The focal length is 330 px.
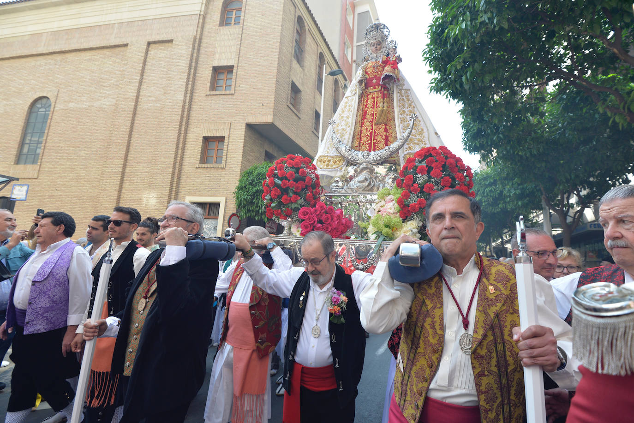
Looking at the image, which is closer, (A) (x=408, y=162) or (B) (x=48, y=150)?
(A) (x=408, y=162)

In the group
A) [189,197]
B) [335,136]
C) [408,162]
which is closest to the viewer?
[408,162]

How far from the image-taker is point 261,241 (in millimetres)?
3555

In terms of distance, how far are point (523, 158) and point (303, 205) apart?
8580mm

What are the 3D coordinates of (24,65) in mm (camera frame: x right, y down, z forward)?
(-15967, -7964, 18109)

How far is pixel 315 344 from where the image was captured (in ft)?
8.93

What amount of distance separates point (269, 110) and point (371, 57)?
7819mm

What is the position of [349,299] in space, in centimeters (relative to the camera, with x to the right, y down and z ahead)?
(28, 74, 280)

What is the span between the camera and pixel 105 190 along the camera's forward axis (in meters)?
15.2

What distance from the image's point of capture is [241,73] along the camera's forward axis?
50.4ft

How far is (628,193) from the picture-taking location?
1813 millimetres

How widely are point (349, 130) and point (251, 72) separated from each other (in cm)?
996

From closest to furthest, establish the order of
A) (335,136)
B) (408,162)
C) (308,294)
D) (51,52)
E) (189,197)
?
1. (308,294)
2. (408,162)
3. (335,136)
4. (189,197)
5. (51,52)

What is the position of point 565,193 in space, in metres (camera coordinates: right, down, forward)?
(8.97, -0.67, 11.99)

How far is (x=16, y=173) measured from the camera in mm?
16875

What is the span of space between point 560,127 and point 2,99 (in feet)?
85.2

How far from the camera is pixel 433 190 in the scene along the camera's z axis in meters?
4.11

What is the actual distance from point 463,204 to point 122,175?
1674 centimetres

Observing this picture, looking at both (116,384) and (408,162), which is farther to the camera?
(408,162)

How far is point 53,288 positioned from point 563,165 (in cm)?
1245

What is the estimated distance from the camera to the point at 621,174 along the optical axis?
10211 millimetres

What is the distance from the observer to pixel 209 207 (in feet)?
48.4
